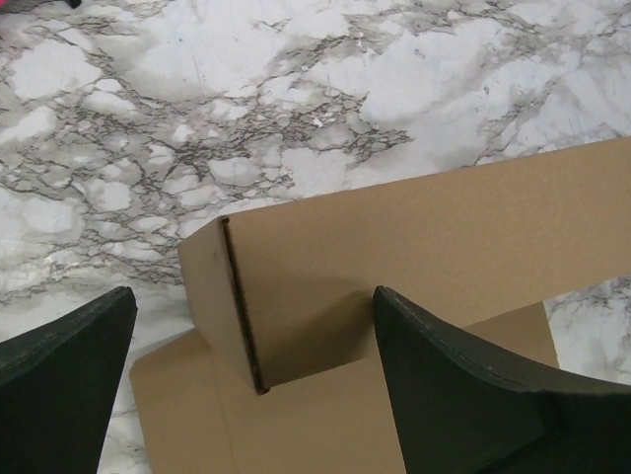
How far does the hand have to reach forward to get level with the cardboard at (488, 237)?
About 25 mm

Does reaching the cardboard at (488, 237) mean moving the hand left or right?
Right

